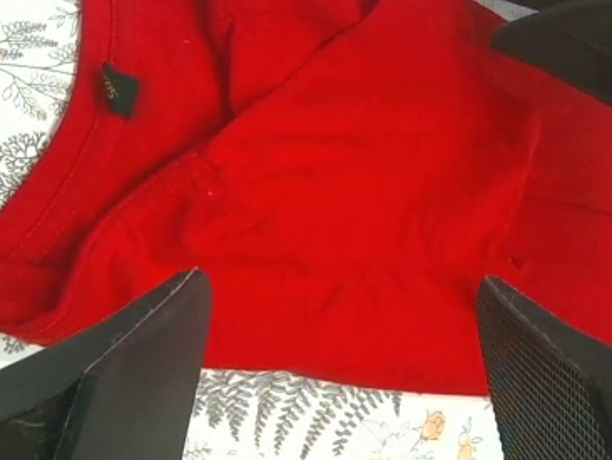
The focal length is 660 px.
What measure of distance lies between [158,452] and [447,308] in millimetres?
272

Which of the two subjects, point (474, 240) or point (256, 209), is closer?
point (256, 209)

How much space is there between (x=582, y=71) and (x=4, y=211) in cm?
27.5

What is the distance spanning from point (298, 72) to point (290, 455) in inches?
7.17

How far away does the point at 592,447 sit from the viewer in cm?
7.6

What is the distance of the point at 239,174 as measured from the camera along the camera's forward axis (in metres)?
0.275

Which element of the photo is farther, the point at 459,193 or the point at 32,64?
the point at 459,193

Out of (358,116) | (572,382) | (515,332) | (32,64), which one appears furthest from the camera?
(358,116)

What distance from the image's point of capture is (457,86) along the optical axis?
353 millimetres

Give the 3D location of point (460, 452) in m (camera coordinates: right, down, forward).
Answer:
(0.095, 0.137, 0.402)

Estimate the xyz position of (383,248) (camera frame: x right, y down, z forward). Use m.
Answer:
(0.040, 0.009, 0.334)

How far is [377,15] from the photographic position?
315mm

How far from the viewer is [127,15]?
0.251 meters

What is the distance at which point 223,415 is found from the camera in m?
0.297

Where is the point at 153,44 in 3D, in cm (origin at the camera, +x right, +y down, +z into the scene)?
(-6.0, -7.3, 25.7)

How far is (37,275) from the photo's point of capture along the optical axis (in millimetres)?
236

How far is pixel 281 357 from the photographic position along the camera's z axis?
30.0 cm

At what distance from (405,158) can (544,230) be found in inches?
5.44

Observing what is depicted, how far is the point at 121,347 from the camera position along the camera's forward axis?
99 mm

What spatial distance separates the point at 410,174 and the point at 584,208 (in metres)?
0.175

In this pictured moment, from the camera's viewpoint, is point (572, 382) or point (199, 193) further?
point (199, 193)

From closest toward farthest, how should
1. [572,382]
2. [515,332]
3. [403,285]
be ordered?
[572,382] → [515,332] → [403,285]

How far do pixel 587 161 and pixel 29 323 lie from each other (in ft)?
1.178
